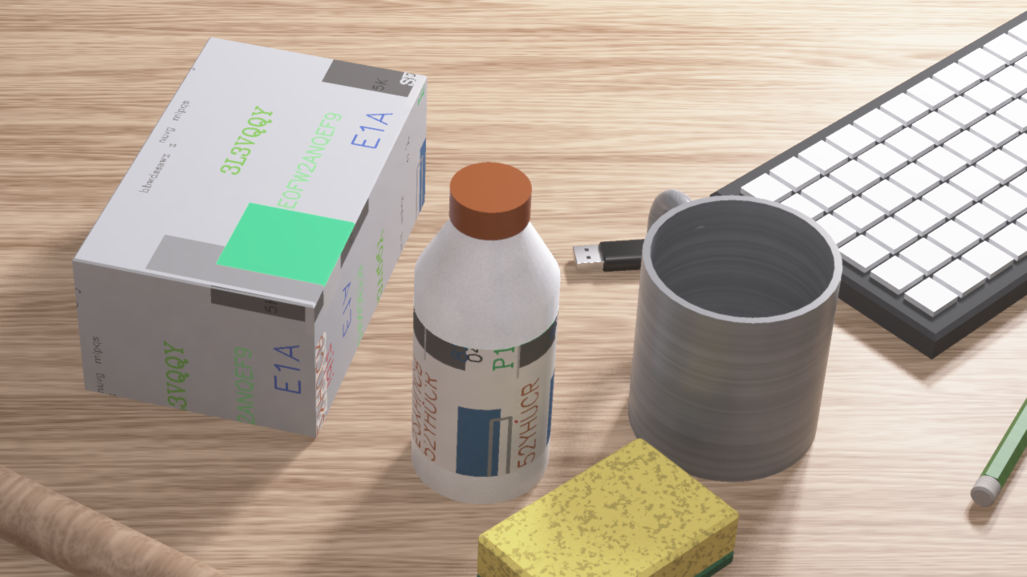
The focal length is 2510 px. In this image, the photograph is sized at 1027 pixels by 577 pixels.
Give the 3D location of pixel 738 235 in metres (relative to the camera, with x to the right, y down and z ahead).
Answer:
(0.091, -0.021, 1.009)

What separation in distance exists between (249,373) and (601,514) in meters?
0.155

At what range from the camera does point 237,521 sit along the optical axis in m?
0.969

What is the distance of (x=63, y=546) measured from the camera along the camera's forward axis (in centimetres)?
92.8

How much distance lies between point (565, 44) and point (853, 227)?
0.198 metres

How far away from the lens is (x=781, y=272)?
39.91 inches

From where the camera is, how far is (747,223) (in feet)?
3.298

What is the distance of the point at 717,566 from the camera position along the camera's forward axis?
0.954 m

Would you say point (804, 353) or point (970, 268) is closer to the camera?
point (804, 353)

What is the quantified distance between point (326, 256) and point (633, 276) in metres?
0.165

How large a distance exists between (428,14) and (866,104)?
0.223 meters

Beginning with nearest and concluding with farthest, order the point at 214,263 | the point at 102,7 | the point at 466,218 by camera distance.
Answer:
1. the point at 466,218
2. the point at 214,263
3. the point at 102,7

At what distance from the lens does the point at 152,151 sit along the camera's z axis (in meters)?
1.030

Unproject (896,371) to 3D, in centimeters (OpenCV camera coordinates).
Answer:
(16.0, 3.5, 105.0)

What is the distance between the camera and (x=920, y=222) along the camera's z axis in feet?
3.607

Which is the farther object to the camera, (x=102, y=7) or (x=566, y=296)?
(x=102, y=7)

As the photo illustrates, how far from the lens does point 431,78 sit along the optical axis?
3.927 feet
